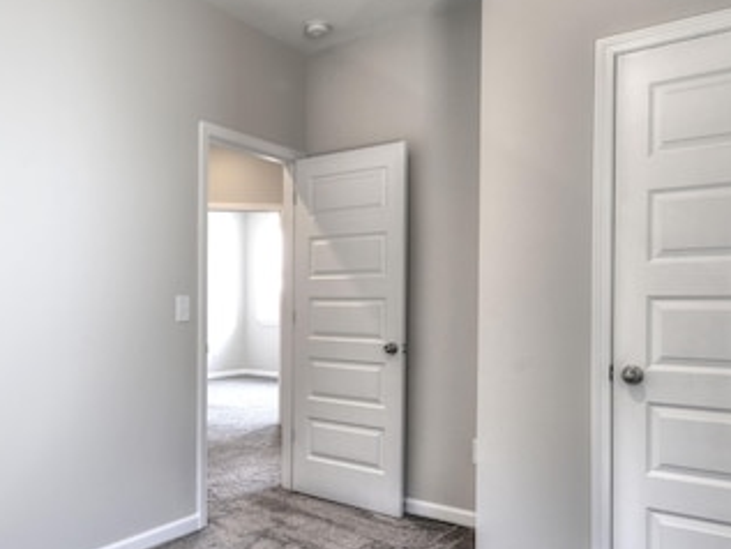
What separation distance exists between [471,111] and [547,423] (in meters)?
1.73

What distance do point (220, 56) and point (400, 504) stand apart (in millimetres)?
2568

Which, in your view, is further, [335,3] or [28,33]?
[335,3]

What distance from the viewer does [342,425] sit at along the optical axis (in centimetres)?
364

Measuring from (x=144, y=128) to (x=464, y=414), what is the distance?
2.14m

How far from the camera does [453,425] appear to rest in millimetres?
3404

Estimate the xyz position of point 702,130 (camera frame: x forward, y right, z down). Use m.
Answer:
(2.18, 1.06, -0.45)

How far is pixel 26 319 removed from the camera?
2.37m

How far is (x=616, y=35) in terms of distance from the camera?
2324mm

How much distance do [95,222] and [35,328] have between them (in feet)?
1.74

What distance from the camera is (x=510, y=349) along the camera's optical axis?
2.47 meters

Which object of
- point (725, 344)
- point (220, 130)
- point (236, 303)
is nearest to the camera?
point (725, 344)

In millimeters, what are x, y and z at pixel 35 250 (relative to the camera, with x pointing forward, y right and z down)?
(2415, -1320, -96)

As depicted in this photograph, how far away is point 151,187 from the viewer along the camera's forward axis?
9.55 ft

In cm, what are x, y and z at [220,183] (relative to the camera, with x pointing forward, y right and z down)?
(588, -138, -84)

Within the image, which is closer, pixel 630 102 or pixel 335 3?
pixel 630 102

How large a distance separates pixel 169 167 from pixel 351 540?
6.60 feet

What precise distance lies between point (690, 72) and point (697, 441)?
1.19 metres

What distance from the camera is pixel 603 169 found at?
2.31 meters

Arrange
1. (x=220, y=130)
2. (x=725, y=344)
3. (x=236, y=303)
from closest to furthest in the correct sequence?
(x=725, y=344) → (x=220, y=130) → (x=236, y=303)

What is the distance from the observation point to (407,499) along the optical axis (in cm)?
349

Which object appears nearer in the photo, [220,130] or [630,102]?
[630,102]

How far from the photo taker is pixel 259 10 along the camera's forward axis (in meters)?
3.37
